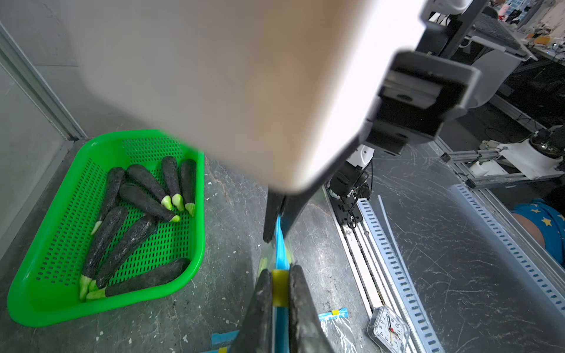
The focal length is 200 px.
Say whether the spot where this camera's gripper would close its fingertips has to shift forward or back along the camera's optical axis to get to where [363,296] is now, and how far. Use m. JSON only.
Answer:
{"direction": "forward", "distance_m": 0.327}

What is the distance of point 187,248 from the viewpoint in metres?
0.435

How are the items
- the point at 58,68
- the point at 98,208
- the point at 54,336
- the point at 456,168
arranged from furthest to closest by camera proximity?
the point at 456,168
the point at 58,68
the point at 98,208
the point at 54,336

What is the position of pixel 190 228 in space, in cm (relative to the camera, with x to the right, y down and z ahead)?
(-21.5, 13.2, 46.3)

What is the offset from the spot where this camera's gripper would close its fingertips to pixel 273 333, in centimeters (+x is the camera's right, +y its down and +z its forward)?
(-0.3, 0.9, -2.0)

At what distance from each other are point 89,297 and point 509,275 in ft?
2.984

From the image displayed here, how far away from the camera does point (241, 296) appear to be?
39.7cm

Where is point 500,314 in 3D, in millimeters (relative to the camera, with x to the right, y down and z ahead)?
(476, 298, 430)

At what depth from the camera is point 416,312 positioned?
0.414 m

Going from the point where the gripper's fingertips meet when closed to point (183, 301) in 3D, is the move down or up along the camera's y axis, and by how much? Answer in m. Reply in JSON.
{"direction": "down", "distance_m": 0.190}

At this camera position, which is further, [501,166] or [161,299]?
[501,166]

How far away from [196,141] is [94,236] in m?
0.521

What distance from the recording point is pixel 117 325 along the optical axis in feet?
1.143

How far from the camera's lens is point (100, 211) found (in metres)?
0.437

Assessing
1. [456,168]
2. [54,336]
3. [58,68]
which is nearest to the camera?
[54,336]

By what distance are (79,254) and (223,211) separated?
279 mm

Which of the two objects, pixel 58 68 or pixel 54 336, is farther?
pixel 58 68

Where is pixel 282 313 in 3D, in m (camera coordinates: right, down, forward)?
(0.000, 0.055, 0.080)

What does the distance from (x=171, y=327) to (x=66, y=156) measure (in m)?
0.563

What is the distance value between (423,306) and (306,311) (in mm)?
517

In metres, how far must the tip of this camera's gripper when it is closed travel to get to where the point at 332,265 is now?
0.409

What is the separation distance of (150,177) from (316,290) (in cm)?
46.7

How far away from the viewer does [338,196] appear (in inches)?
21.30

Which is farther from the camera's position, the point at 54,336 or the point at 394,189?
the point at 394,189

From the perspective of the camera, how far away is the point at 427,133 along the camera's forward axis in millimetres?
79

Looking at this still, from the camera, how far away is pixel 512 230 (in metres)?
0.569

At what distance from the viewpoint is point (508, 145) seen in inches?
29.84
